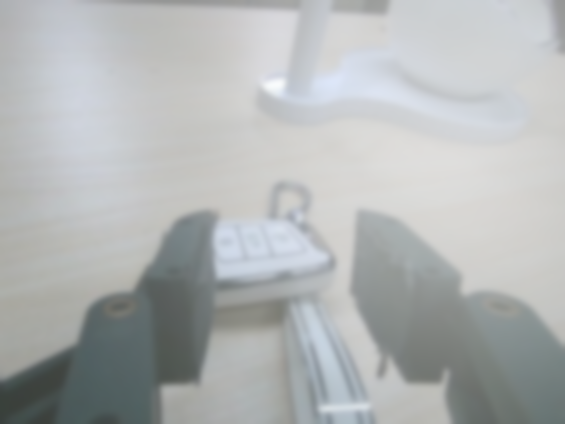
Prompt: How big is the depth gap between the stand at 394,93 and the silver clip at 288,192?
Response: The stand at 394,93 is farther by 10.1 cm.

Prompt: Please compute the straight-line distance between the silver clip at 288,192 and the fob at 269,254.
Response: Roughly 7.6 cm in a straight line.

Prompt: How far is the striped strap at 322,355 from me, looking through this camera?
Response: I'd estimate 12.6 cm.

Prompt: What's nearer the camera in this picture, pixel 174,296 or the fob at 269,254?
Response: pixel 174,296

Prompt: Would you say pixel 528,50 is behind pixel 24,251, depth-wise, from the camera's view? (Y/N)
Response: Y

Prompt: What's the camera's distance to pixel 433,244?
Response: About 20.6 cm from the camera.

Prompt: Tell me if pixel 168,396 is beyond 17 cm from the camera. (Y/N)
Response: N

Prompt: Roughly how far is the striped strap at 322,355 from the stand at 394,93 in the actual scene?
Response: Straight line: 25.0 cm.

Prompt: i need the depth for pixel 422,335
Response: Looks like 7.5 cm.

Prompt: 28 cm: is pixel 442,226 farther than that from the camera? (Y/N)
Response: N

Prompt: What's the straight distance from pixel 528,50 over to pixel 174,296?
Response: I'd say 32.0 cm.

